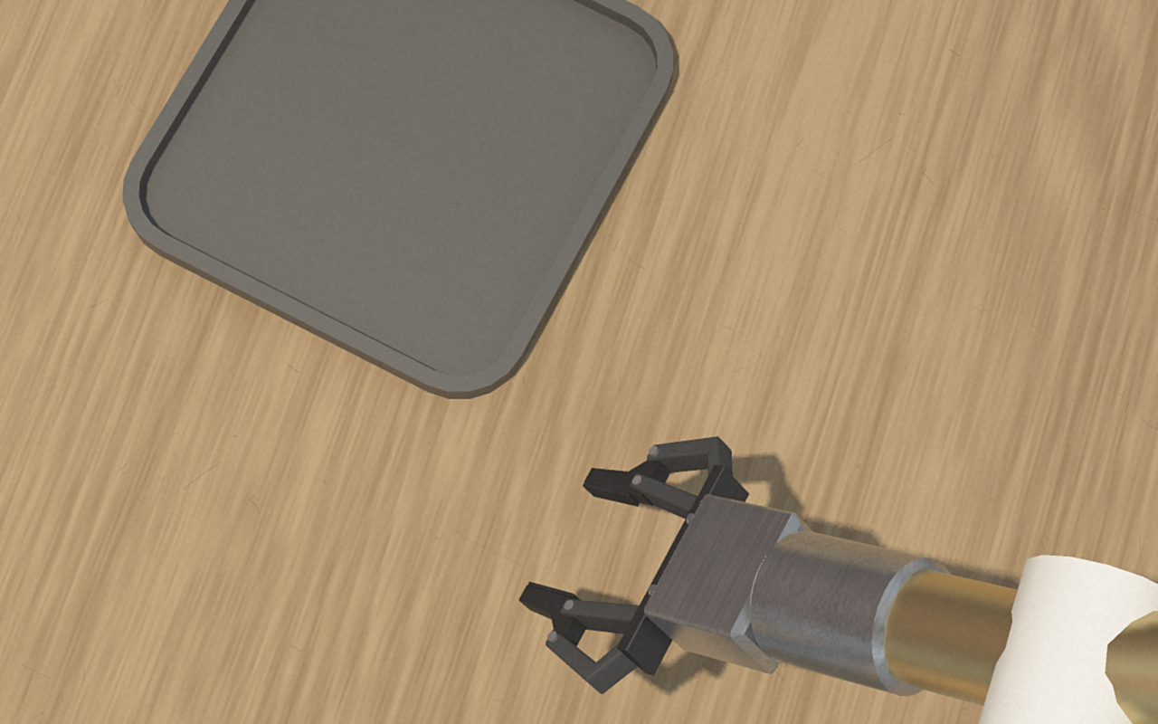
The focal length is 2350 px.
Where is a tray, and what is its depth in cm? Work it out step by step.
Position in the image: (401, 167)
Edge pixels: (209, 33), (592, 231)
Span in the image = √((592 - 209)² + (231 - 33)²) = 431 px
Real span ≈ 21.3 cm
Depth = focal length × real span / span in the image = 2350 × 21.3 / 431 = 116.1 cm
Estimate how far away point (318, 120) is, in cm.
115.0
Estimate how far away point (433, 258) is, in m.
1.132
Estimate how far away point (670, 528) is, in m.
1.102
